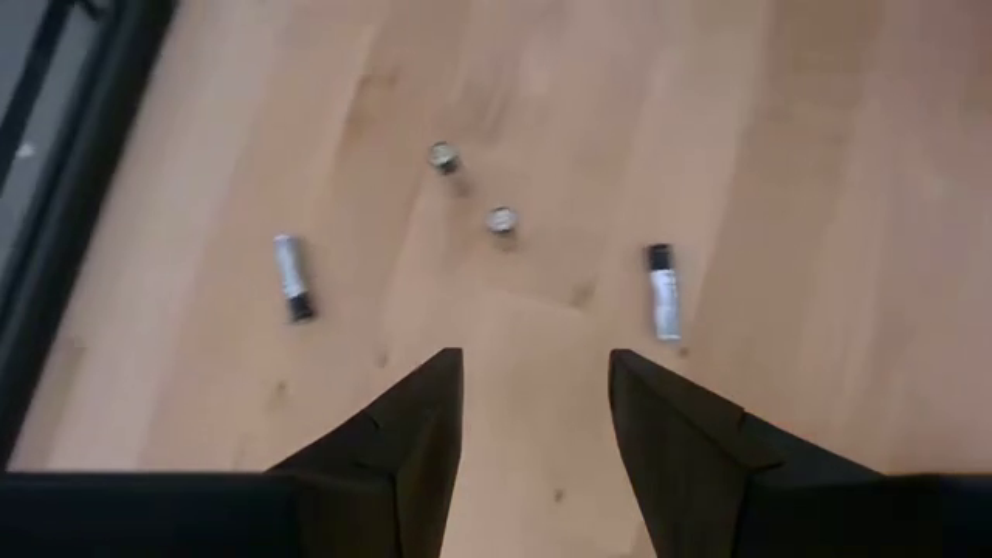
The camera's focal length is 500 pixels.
How far should the hand move laterally to line up with the small battery at column 287, row 242?
left by 113 millimeters

How far ahead of the fingertips is the small battery at column 287, row 242, measured along the gripper's pointing direction?
136 millimeters

